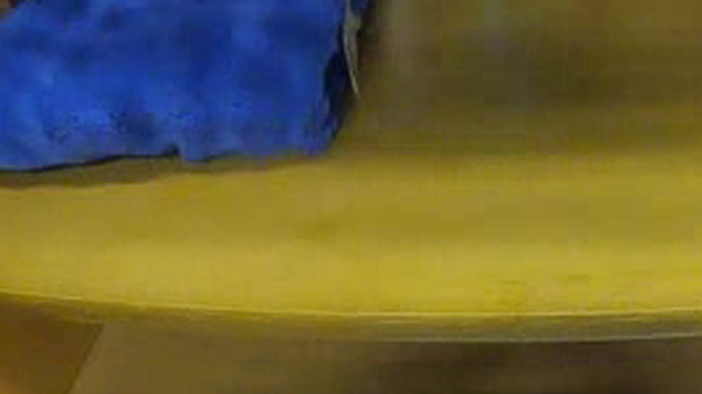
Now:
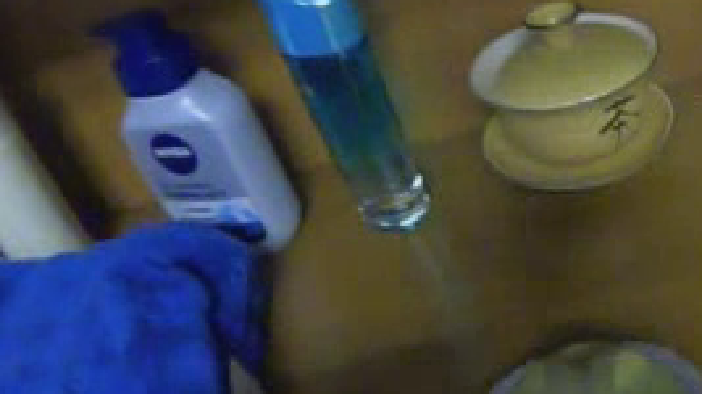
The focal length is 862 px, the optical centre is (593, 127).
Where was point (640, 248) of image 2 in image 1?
[682, 6]
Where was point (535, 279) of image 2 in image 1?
[593, 11]
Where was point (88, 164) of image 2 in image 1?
out of view
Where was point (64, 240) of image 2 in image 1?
out of view
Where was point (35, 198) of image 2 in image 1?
out of view
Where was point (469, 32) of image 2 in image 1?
out of view
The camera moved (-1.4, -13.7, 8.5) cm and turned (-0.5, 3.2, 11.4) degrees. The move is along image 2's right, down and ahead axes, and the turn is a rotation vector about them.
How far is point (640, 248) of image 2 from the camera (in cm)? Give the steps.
Match in image 1: (682, 6)
Lens distortion: too large to triangulate
Depth: about 34.8 cm
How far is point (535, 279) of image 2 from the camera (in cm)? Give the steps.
Match in image 1: (593, 11)
Lens distortion: too large to triangulate
Depth: about 34.2 cm
